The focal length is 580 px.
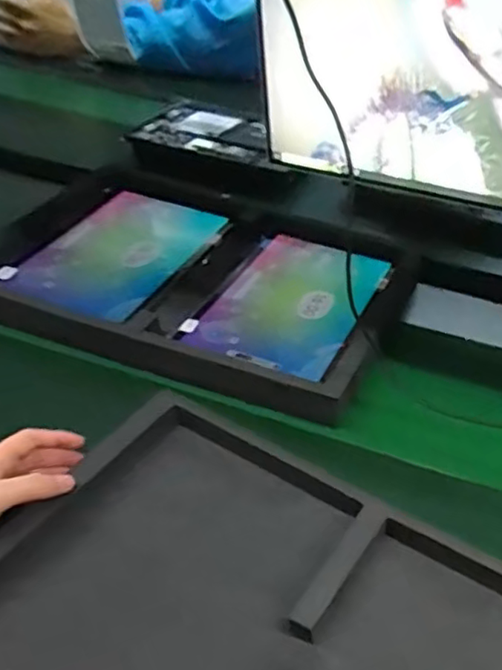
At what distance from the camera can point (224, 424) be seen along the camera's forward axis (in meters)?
0.496

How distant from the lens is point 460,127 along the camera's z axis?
0.641 m

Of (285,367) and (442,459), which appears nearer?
(442,459)

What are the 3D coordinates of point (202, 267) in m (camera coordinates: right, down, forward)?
(-0.047, -0.063, 0.722)

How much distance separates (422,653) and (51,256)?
57.1 centimetres

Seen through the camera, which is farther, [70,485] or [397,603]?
[70,485]

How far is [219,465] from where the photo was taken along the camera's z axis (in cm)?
49.0

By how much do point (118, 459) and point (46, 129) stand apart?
0.824 metres

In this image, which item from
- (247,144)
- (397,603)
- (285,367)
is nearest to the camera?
(397,603)

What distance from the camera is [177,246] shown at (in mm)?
742

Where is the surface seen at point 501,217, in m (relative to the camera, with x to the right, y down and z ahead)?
(0.325, -0.144, 0.765)

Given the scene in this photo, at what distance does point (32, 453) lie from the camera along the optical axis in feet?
1.547

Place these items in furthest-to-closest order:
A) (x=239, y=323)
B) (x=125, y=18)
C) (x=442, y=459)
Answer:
(x=125, y=18), (x=239, y=323), (x=442, y=459)

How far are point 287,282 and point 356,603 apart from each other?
1.322ft

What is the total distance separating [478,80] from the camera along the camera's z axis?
60.9 centimetres

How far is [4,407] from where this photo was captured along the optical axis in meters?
0.605

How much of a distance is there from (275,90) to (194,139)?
0.272m

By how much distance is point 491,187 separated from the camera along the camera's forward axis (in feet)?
2.142

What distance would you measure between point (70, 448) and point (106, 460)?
0.126 ft

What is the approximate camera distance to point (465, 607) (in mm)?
364

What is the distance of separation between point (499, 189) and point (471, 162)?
0.040m

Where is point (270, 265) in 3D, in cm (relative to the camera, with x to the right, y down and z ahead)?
(2.9, -6.9, 72.8)
